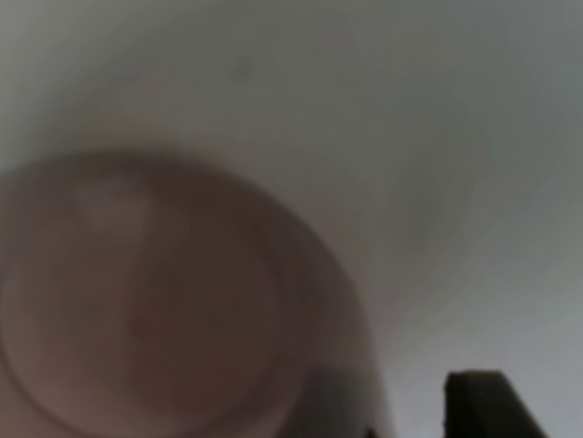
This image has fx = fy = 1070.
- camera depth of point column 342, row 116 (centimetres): 13
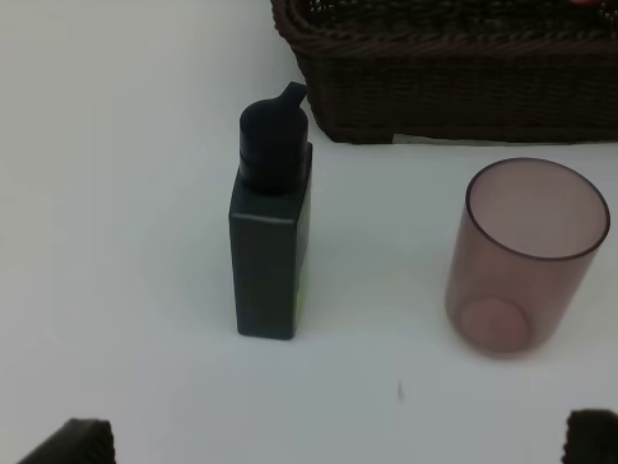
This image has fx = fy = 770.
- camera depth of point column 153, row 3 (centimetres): 66
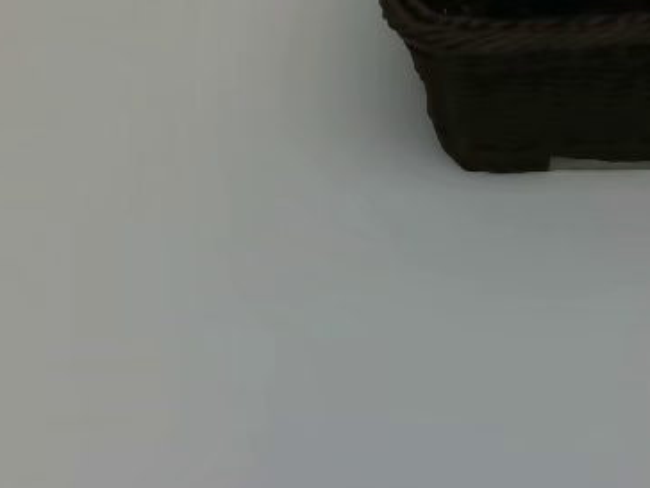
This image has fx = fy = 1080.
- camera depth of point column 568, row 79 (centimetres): 49
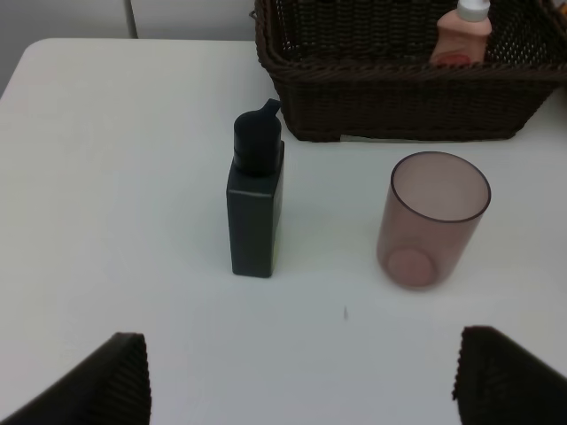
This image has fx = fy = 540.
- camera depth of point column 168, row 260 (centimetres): 45
